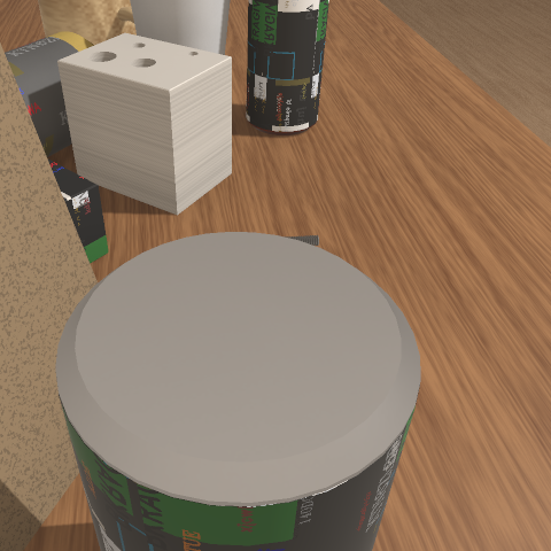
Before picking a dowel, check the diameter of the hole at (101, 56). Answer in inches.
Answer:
Approx. 0.7 inches
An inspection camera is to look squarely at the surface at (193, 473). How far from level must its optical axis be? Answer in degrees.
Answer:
Approx. 45°
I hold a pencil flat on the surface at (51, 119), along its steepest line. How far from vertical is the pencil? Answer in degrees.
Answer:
Approx. 5°
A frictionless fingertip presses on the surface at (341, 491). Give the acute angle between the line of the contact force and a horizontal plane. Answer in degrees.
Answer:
Approx. 0°
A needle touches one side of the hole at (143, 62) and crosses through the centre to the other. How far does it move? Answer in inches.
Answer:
Approx. 0.6 inches
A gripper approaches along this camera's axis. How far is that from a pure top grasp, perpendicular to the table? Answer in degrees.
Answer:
Approx. 51°
